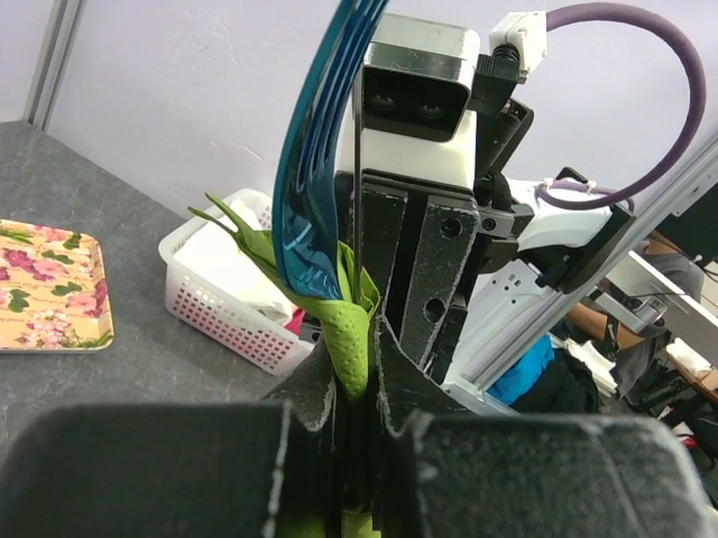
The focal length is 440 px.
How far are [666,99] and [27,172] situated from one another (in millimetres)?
1012

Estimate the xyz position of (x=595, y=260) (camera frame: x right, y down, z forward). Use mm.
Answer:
(256, -11, 488)

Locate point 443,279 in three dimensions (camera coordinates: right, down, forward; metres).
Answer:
(0.031, 0.004, 0.174)

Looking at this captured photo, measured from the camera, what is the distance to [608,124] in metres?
0.72

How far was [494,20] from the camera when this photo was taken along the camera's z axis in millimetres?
670

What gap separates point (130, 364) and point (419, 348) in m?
0.46

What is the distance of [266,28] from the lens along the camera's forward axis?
725 mm

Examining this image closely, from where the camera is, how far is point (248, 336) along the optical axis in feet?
1.97

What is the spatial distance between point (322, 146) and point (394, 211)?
0.08 metres

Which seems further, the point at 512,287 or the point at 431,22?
the point at 512,287

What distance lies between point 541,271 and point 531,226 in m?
0.17

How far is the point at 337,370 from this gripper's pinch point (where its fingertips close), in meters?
0.05

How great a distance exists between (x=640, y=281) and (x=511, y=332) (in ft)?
1.05

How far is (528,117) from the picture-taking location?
244 mm

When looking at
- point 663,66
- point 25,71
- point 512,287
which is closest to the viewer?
point 512,287

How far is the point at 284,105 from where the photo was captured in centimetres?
77.4

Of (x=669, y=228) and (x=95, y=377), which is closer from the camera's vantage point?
(x=95, y=377)

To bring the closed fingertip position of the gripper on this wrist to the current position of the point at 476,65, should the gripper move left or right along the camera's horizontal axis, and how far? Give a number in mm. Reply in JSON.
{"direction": "right", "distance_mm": 40}

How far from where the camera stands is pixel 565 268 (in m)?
0.50

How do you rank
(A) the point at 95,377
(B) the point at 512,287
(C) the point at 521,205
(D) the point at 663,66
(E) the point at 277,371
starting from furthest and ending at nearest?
(D) the point at 663,66, (E) the point at 277,371, (B) the point at 512,287, (A) the point at 95,377, (C) the point at 521,205

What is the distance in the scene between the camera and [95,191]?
731 mm

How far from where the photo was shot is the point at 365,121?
183 millimetres

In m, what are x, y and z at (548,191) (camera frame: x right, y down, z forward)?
(0.168, -0.073, 0.403)

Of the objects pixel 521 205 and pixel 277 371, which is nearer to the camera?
pixel 521 205

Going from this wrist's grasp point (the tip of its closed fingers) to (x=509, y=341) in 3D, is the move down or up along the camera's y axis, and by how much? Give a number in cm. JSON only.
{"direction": "down", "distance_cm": 12.8}

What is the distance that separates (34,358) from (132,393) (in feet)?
0.34

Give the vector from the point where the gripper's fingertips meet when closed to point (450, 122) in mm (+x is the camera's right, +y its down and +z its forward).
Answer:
(35, -77, 24)
